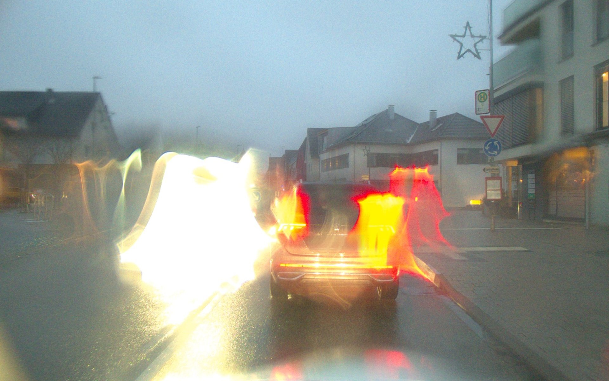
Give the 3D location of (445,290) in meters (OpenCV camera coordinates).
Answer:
(2.14, 1.54, 8.06)

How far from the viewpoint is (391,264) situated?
6.44 m

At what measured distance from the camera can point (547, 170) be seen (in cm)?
2329

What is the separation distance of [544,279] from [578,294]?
1.05 m

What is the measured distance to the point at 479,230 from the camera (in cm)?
1649

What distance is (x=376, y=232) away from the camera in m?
6.47

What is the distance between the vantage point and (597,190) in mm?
19185

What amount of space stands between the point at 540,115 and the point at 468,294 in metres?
18.4

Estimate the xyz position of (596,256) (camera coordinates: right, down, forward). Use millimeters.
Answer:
(5646, 1300, 10081)

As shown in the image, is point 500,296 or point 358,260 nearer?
point 358,260

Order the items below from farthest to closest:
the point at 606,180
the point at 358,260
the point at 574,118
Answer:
the point at 574,118 > the point at 606,180 > the point at 358,260

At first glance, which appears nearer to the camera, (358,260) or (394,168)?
(358,260)

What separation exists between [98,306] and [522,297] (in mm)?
5640

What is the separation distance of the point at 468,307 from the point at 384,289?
3.71 ft

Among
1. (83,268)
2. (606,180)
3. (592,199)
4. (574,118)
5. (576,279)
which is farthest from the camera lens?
(574,118)

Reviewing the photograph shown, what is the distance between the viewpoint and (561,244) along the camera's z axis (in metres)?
12.3

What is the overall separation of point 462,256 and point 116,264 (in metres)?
6.79

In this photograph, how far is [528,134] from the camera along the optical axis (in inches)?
929

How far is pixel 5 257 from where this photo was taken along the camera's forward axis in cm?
1003

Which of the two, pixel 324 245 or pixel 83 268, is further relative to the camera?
pixel 83 268

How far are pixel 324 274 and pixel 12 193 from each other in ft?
162

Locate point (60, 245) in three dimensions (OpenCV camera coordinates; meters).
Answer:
(-6.00, 1.33, 12.33)

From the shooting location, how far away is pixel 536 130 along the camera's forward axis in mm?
23245
